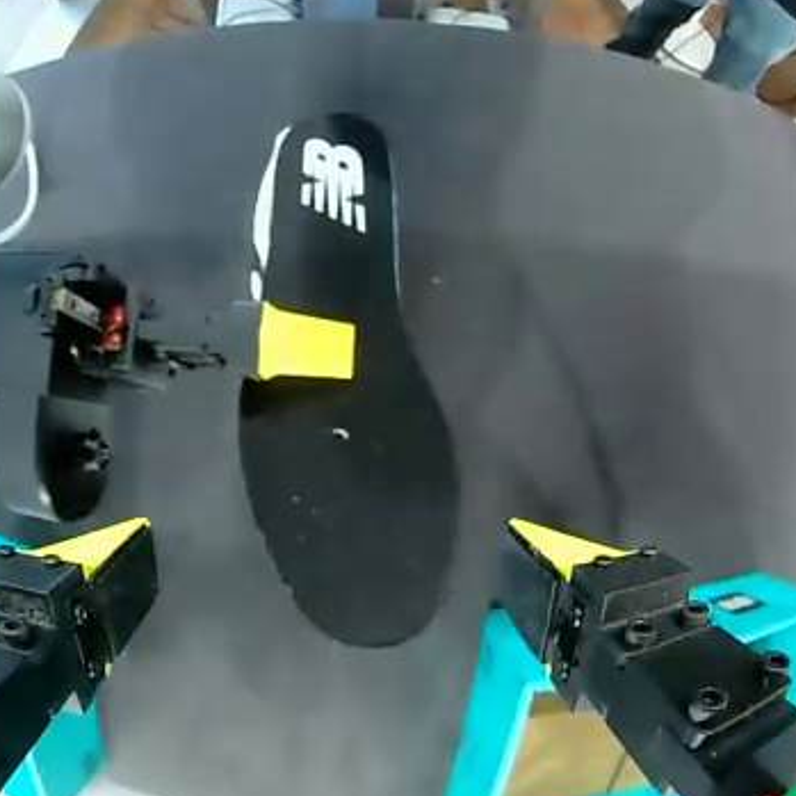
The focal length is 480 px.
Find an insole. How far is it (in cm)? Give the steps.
Position in the image: (345, 459)
Edge pixels: (243, 405), (419, 367)
Size in the image = sqrt((419 - 243)^2 + (405 - 367)^2) = 180 px
True size ≈ 7.4 cm
Distance from the camera = focal length * true size / size in the image = 480 * 7.4 / 180 = 19.7 cm
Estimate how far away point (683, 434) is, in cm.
39.1
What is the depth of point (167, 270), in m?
0.460
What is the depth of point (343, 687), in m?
0.383
